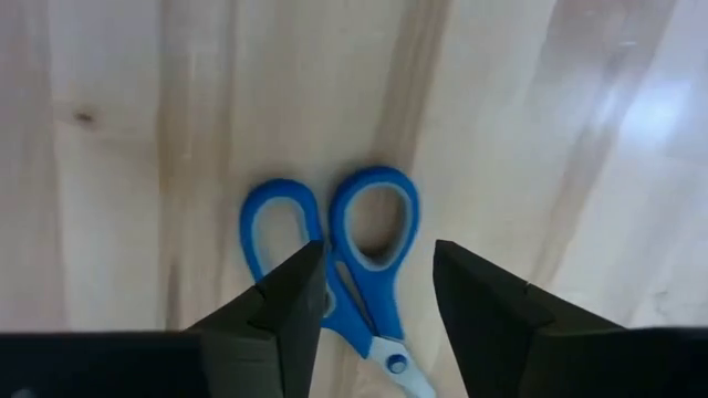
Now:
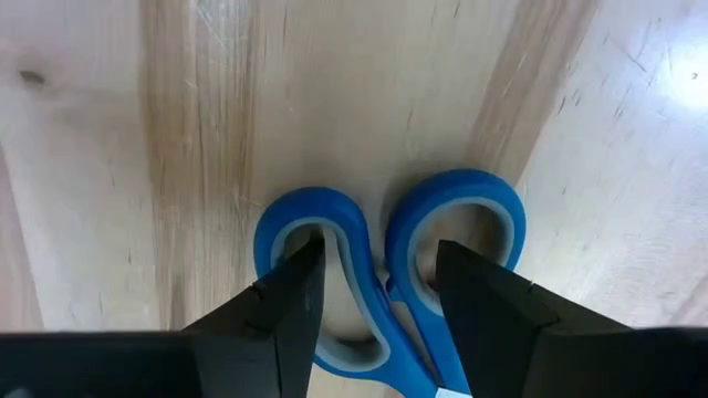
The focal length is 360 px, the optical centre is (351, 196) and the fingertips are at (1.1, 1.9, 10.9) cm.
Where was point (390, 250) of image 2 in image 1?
[335, 220]
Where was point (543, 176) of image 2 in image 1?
[427, 164]
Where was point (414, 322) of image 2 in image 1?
[351, 277]
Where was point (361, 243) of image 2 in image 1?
[313, 217]
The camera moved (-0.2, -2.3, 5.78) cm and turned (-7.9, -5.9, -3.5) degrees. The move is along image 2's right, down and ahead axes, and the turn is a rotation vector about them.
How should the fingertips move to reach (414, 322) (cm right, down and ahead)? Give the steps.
Match in image 1: (351, 277)
Lens distortion: small
Without the rotation = (351, 277) rotated by (7.9, 5.9, 3.5) degrees = (384, 227)
Shift in y = 227 - 322 = -95 px
Pixels from centre = 227 - 196 = 31 px
Depth = (focal length * move down - pixels from centre * move ahead) / shift = (360 * (-2.3) - 31 * 5.78) / (-95) = (-828 - 179.18) / (-95) = -1007.18 / (-95) = 10.6 cm
Right of the camera = (x - centre x) * depth / focal length = (414 - 351) * 10.6 / 360 = 1.9 cm
Down from the camera = (y - centre y) * depth / focal length = (322 - 196) * 10.6 / 360 = 3.7 cm
From the fingertips = (right, down, depth) - fingertips = (1.9, 3.7, 10.6) - (1.1, 1.9, 10.9) = (0.8, 1.8, -0.3) cm
Between the fingers? maybe
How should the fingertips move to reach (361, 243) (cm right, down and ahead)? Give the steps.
Match in image 1: (313, 217)
Lens distortion: small
Without the rotation = (313, 217) rotated by (7.9, 5.9, 3.5) degrees = (351, 166)
Shift in y = 166 - 243 = -77 px
Pixels from centre = 166 - 196 = -30 px
Depth = (focal length * move down - pixels from centre * move ahead) / shift = (360 * (-2.3) - (-30) * 5.78) / (-77) = (-828 - (-173.4)) / (-77) = -654.6 / (-77) = 8.5 cm
Right of the camera = (x - centre x) * depth / focal length = (361 - 351) * 8.5 / 360 = 0.2 cm
Down from the camera = (y - centre y) * depth / focal length = (243 - 196) * 8.5 / 360 = 1.1 cm
From the fingertips = (right, down, depth) - fingertips = (0.2, 1.1, 8.5) - (1.1, 1.9, 10.9) = (-0.9, -0.8, -2.4) cm
Between the fingers? maybe
